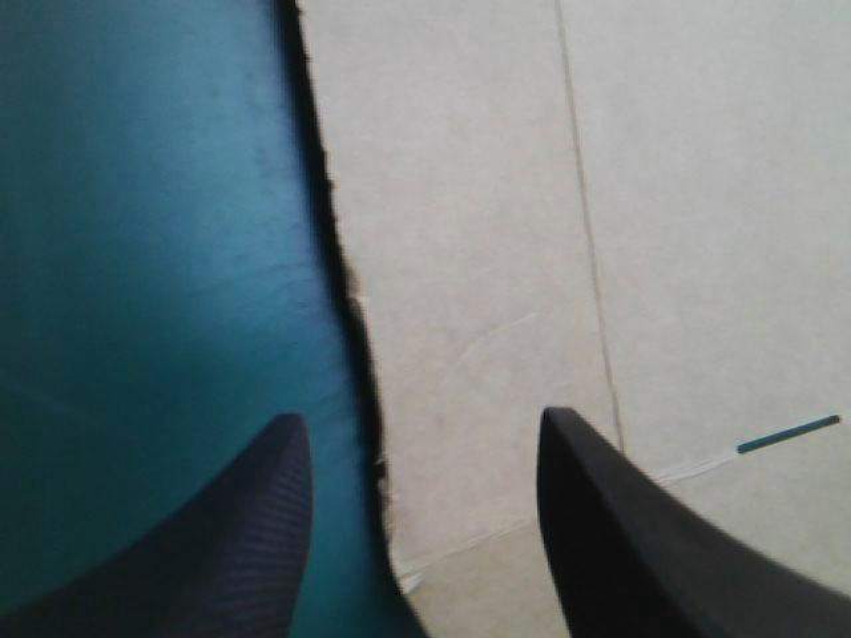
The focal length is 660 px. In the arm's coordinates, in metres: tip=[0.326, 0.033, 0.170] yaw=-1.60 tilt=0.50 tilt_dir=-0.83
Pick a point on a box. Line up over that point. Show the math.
Box: pixel (532, 200)
Spot straight below the gripper: (313, 380)
Gap right in the image ≈ 0.082 m
Gap up in the image ≈ 0.058 m
Image right, in the arm's axes = (cos(yaw), sin(yaw)) = (cos(-1.60), sin(-1.60)) = (-0.029, -1.000)
Image up, in the arm's axes = (-sin(yaw), cos(yaw)) = (1.000, -0.029)
Move = gap right × image right + gap up × image up = 0.082 × (-0.029, -1.000) + 0.058 × (1.000, -0.029) = (0.056, -0.084) m
Target = tip + move = (0.326, 0.033) + (0.056, -0.084) = (0.382, -0.051) m
Length of the move = √(0.056² + (-0.084)²) = 0.101 m
Already lined up (within 0.02 m)? 0.101 ≥ 0.02, so no
